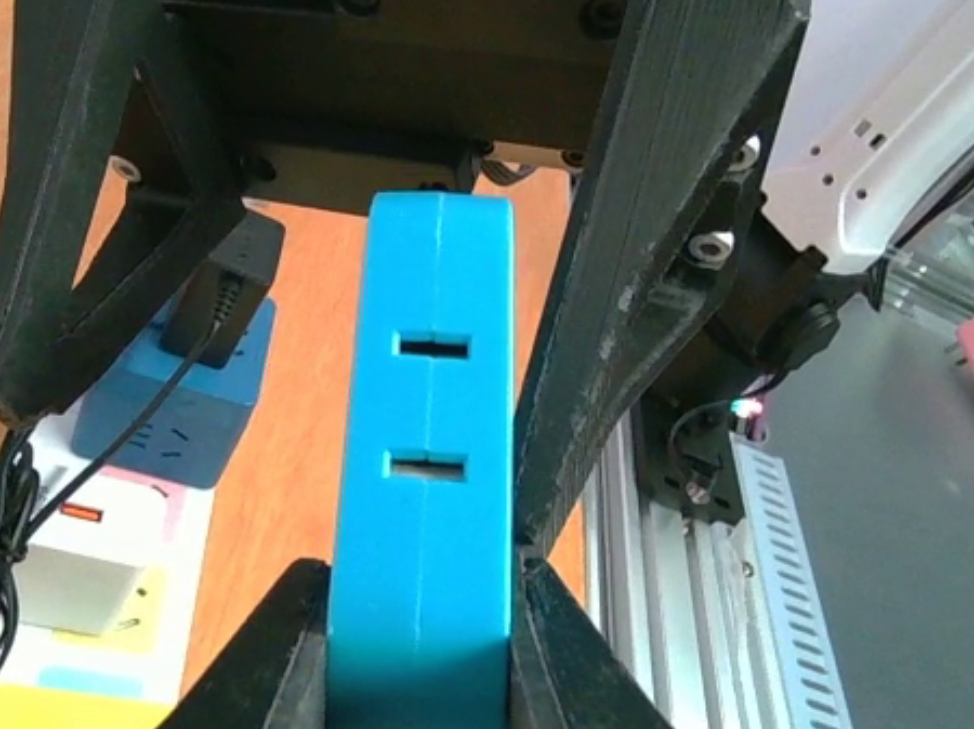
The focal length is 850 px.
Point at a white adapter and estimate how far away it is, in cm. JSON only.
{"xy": [89, 554], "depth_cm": 25.2}
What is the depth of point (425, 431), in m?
0.08
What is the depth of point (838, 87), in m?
0.74
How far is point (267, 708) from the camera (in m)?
0.06
